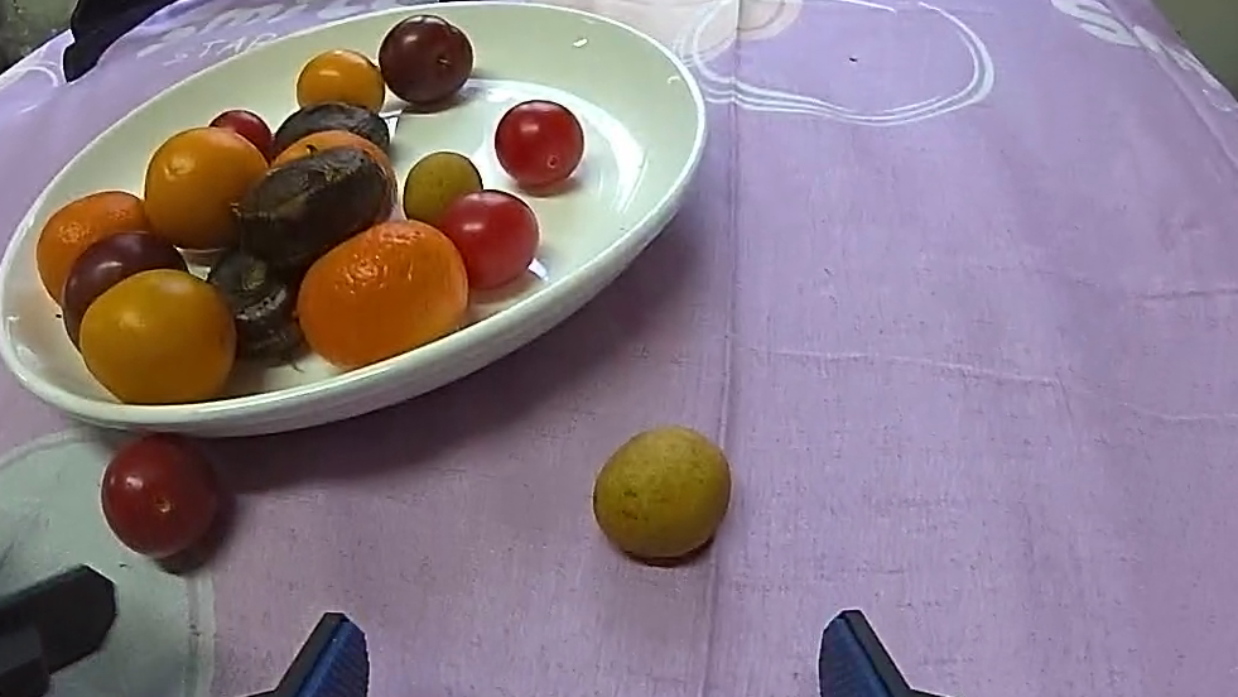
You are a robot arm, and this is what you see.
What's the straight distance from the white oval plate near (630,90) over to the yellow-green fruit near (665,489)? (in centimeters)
17.8 centimeters

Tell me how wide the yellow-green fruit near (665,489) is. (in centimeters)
2.6 centimeters

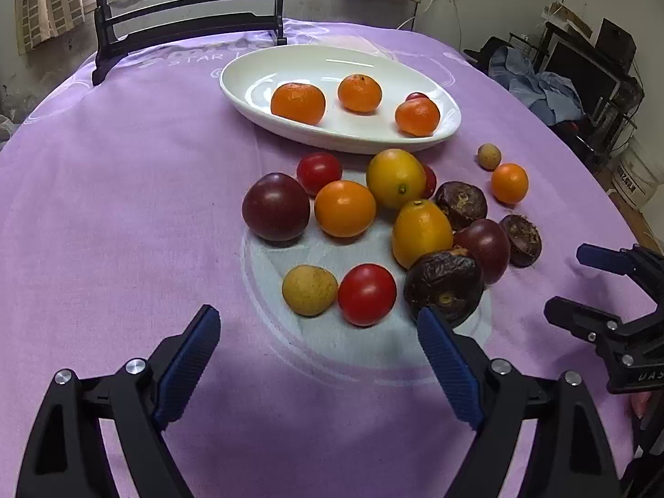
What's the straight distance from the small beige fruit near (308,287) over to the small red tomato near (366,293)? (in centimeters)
2.8 centimeters

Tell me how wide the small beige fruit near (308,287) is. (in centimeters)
2.7 centimeters

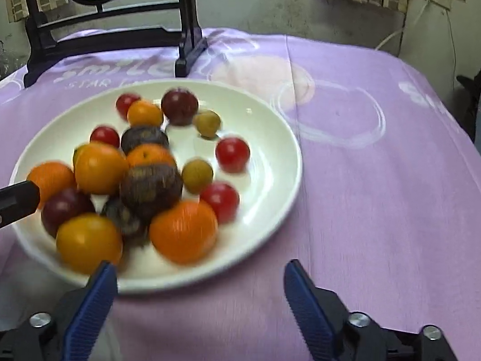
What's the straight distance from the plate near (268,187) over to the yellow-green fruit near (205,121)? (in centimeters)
9.4 centimeters

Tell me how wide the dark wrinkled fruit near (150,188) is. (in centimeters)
3.8 centimeters

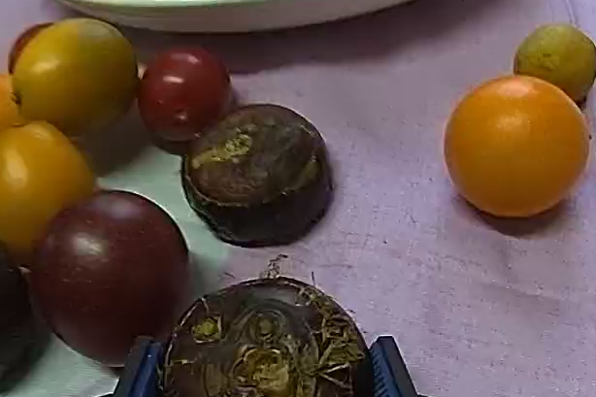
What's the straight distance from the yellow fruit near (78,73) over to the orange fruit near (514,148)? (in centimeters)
12.1 centimeters

